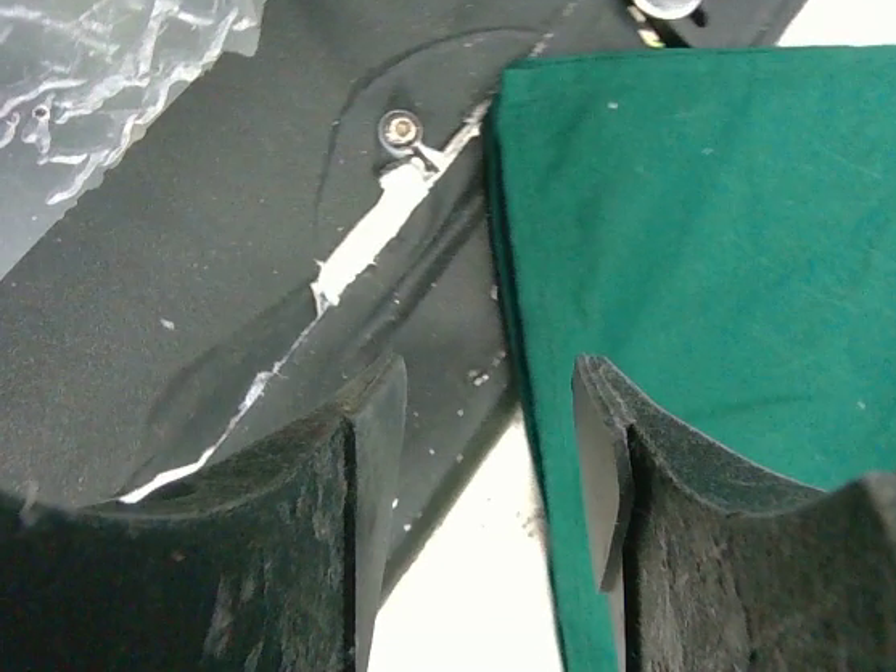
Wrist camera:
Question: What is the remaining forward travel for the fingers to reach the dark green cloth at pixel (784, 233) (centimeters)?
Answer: ~8 centimeters.

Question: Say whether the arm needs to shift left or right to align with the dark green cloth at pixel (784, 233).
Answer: Right.

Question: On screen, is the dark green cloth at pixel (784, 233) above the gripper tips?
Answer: Yes.

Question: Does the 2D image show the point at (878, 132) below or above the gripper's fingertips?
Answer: Above.

